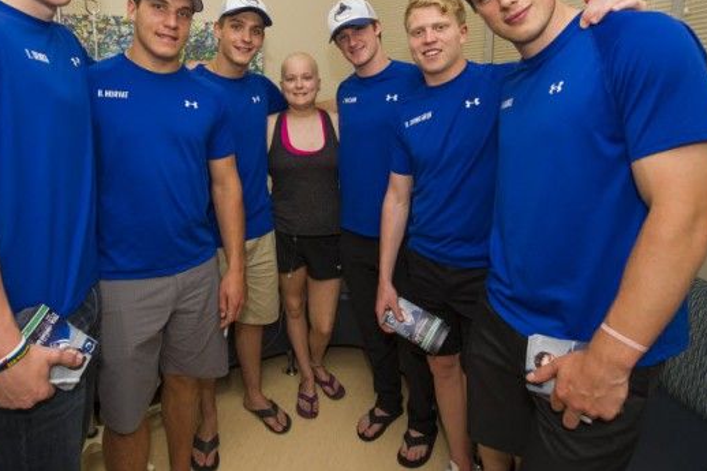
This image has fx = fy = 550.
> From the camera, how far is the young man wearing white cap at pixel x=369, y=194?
207 cm
